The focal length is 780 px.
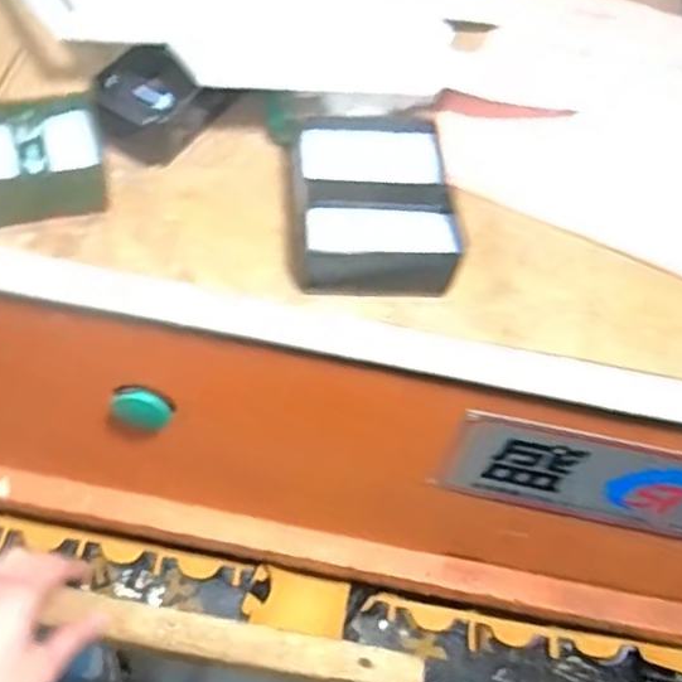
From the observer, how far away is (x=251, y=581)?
0.66 m

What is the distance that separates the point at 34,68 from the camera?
0.53m

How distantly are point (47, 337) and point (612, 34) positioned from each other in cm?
50.3

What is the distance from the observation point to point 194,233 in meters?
0.47

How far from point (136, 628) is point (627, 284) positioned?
43.7 centimetres

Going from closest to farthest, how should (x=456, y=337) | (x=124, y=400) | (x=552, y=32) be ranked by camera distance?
(x=456, y=337) → (x=124, y=400) → (x=552, y=32)

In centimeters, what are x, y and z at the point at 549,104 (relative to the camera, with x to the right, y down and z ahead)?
(13.9, -15.9, 58.1)

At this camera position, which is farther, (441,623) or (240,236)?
(441,623)

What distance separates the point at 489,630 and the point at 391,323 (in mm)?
371

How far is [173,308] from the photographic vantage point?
436 mm

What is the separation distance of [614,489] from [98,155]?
380 millimetres

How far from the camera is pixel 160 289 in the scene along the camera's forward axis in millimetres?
439

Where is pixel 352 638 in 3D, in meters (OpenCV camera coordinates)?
(0.009, 0.261, 0.663)

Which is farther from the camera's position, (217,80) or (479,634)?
(479,634)

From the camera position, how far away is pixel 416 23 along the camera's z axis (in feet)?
1.94

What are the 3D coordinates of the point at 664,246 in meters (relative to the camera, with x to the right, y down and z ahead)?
(0.195, -0.054, 0.516)

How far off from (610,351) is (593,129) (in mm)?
187

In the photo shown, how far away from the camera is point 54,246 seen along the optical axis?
0.44 metres

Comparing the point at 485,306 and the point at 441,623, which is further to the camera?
the point at 441,623

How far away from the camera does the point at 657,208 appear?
1.754 feet

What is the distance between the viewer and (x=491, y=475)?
527 mm

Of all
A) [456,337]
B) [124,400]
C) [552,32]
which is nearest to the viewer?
[456,337]

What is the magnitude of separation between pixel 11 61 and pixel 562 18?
16.14 inches
